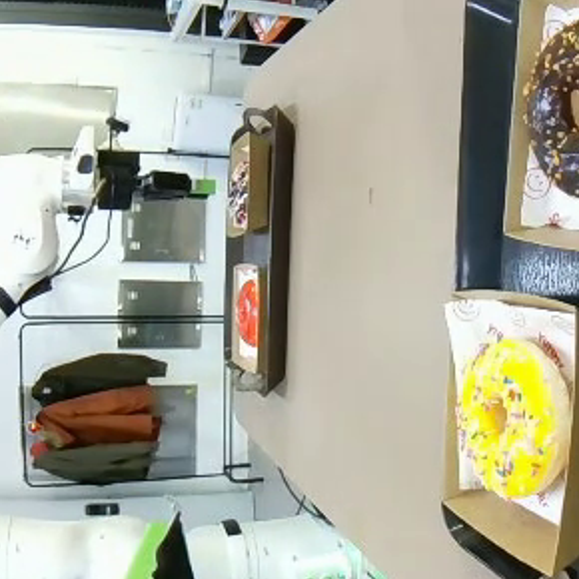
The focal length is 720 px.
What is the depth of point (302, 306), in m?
0.878
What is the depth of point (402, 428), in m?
0.628
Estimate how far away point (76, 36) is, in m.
4.076
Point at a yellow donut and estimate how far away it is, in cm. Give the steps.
Location: (516, 404)
Opposite edges: (514, 340), (514, 498)
Size in the image = 498 − 340 = 158 px
True size ≈ 9.1 cm
Distance = focal length × true size ÷ size in the image = 720 × 9.1 ÷ 158 = 41.5 cm
